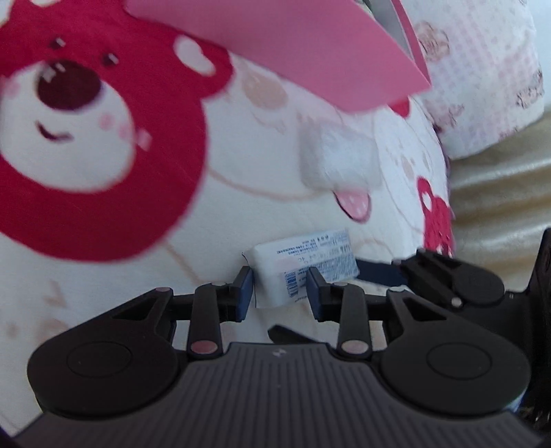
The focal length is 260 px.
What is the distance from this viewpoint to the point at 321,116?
0.257m

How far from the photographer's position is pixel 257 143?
0.204m

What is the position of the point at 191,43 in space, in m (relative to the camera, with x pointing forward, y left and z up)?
(0.173, 0.073, 0.144)

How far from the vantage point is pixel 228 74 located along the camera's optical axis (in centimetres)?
19.4

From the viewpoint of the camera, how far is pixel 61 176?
10.8 cm

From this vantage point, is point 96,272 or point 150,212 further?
point 150,212

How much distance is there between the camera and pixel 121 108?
0.446 feet

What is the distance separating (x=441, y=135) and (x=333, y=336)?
58.4cm

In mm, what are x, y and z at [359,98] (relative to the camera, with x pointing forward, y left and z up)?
(253, -91, 127)

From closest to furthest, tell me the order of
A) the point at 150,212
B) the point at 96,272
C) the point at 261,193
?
1. the point at 96,272
2. the point at 150,212
3. the point at 261,193

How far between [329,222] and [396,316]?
16.8 centimetres

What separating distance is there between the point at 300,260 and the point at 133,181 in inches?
4.60

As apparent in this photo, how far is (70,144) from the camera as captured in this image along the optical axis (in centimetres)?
11.3

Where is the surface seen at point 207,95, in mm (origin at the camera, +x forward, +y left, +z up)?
(180, 54, 92)

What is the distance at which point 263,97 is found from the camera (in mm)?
215

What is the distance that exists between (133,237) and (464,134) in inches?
28.49

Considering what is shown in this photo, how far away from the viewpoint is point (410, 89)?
0.218 meters

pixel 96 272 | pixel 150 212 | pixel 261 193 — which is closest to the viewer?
pixel 96 272

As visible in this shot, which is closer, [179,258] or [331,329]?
[179,258]

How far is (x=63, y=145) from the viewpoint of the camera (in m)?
0.110

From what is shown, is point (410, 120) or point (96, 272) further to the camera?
point (410, 120)

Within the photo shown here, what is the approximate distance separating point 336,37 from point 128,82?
0.538 ft

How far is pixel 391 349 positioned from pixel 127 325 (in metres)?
0.076
